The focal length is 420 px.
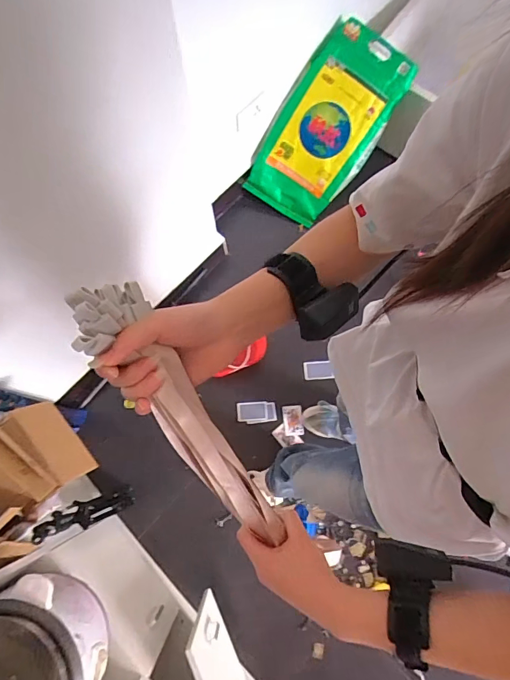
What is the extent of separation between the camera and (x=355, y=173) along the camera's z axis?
1356 millimetres

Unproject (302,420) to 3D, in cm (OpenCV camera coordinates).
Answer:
(15.0, 25.3, 131.6)

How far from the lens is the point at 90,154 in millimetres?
916

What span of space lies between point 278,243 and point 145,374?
3.895 feet

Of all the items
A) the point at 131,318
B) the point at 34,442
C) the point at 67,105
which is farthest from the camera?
the point at 34,442

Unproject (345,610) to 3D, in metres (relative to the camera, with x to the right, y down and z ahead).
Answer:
(0.086, 0.259, 0.399)

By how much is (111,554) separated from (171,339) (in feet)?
3.154

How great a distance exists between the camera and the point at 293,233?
4.744ft

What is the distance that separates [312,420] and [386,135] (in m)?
0.958

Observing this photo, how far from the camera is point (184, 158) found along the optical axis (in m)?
1.119

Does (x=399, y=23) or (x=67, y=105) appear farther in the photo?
(x=399, y=23)

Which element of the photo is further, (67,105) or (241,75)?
(241,75)

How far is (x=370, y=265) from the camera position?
0.439 m

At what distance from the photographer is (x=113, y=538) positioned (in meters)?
1.133

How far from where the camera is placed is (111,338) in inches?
12.65

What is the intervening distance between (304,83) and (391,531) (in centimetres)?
125.6

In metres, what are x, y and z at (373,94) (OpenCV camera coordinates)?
(0.343, -0.710, 1.204)

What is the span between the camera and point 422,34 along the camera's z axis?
1.420m

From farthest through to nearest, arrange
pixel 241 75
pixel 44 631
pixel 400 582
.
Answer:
1. pixel 241 75
2. pixel 44 631
3. pixel 400 582

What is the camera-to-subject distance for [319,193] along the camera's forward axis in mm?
1377

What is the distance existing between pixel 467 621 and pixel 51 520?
29.62 inches

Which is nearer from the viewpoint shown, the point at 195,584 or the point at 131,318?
the point at 131,318

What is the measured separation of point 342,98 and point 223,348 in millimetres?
1142
